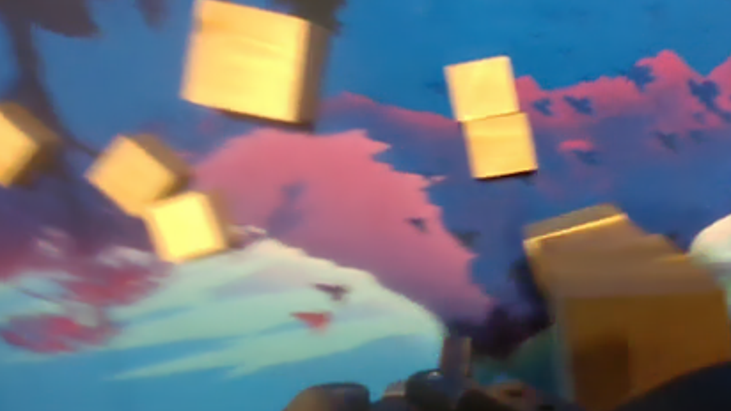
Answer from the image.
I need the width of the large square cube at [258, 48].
6.5 centimetres
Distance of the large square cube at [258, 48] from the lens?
38.1 centimetres
